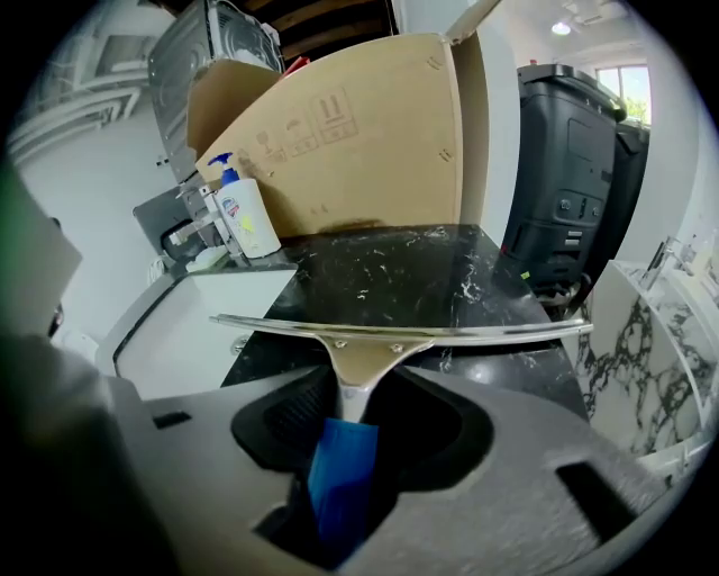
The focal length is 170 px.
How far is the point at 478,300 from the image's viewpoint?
5.52 inches

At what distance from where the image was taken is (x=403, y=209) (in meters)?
0.27

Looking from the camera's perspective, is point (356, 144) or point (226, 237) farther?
point (226, 237)

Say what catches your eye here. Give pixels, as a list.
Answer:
- black bin (573, 169)
- blade (393, 330)

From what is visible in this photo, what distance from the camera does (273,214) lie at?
0.32 m

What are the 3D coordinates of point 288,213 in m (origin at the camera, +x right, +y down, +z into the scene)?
(-0.146, -0.141, 0.309)

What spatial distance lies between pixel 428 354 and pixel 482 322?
5.5 cm

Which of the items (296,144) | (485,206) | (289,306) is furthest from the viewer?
(485,206)

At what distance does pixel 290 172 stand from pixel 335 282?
21.1 cm

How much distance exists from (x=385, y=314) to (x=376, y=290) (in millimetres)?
33

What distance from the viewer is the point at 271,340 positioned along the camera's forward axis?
0.15 meters

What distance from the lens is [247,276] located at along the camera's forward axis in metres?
0.26

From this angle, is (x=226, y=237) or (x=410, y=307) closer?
(x=410, y=307)

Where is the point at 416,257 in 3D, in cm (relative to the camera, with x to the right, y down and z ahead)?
(7.2, -3.4, 21.3)

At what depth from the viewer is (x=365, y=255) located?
0.764 ft

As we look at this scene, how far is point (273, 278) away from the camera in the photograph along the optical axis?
235mm

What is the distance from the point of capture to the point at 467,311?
0.14 metres

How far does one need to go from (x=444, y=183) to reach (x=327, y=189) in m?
0.19
